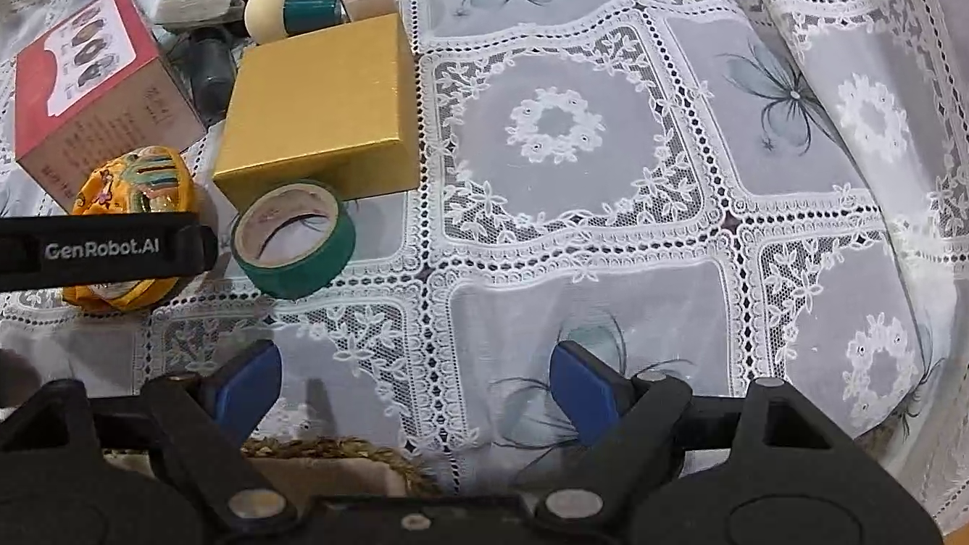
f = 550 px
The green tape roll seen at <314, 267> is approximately 5 cm in width.
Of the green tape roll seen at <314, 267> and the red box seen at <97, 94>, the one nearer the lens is the green tape roll.
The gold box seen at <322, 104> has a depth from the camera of 23 cm.
